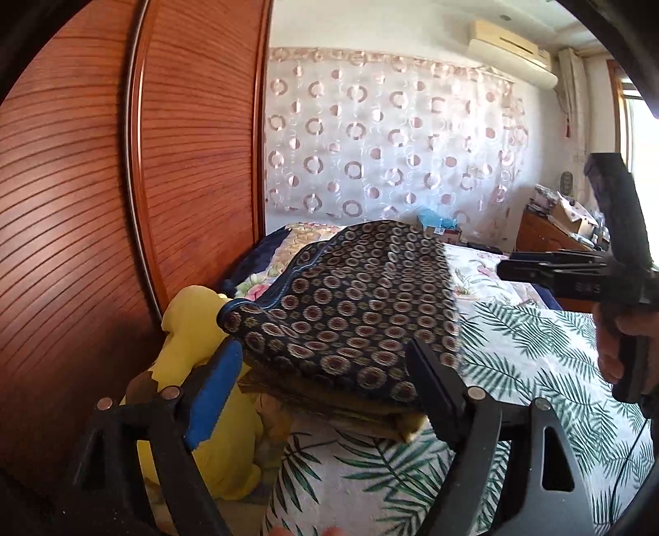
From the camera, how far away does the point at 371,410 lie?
16.0 cm

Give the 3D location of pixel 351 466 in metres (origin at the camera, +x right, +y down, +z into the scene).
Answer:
(0.023, 0.146, 0.157)

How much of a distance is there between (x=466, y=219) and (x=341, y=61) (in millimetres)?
1593

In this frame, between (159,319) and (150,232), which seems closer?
(150,232)

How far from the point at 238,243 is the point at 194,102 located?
1.956ft

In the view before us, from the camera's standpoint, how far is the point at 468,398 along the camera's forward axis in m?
0.066

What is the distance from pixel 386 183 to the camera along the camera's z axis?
1.819 meters

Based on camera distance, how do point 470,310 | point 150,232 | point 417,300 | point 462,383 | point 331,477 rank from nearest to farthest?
1. point 462,383
2. point 331,477
3. point 417,300
4. point 470,310
5. point 150,232

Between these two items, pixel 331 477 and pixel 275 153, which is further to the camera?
pixel 275 153

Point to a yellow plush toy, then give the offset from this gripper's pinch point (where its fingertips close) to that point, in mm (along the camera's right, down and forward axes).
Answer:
(195,326), offset (-191, 39, 213)

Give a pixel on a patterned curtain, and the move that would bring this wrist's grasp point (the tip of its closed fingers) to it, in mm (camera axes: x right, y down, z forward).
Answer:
(391, 144), offset (516, -1021, 1540)

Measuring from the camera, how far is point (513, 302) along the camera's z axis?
0.839 metres

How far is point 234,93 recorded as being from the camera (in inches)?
27.90

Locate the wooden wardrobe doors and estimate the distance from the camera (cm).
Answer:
(124,206), 41.9 cm

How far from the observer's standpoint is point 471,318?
320 millimetres

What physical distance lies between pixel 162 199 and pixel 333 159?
1528 mm

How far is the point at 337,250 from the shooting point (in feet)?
1.013

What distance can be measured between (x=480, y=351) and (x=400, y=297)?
15.0 centimetres

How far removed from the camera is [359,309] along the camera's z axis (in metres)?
0.202

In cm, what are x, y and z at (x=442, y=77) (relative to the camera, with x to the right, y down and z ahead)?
(90.1, -150.2, 130.9)
